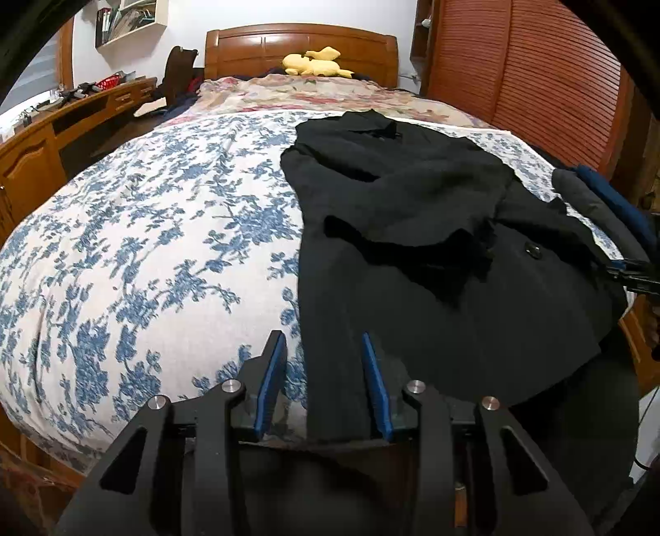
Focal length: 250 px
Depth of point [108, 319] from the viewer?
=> Approximately 12.2 cm.
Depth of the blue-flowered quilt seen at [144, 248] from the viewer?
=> Approximately 18.0 cm.
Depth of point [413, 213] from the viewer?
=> Approximately 19.7 cm.
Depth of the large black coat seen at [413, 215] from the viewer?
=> Approximately 19.5 cm.
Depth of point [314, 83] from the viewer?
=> Approximately 116.4 cm.
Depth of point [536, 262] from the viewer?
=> Approximately 19.4 cm.
